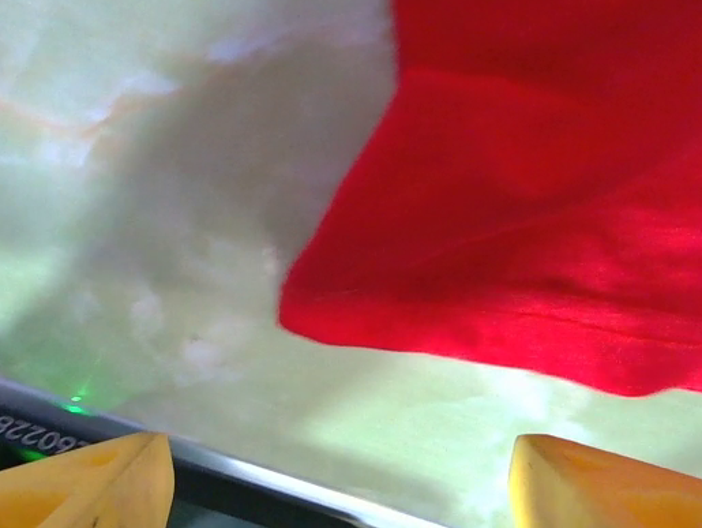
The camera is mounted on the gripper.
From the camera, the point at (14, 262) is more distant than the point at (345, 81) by 21 mm.
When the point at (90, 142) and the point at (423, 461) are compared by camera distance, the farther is the point at (423, 461).
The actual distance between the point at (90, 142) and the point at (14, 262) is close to 38 mm.
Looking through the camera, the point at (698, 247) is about 111 mm away.
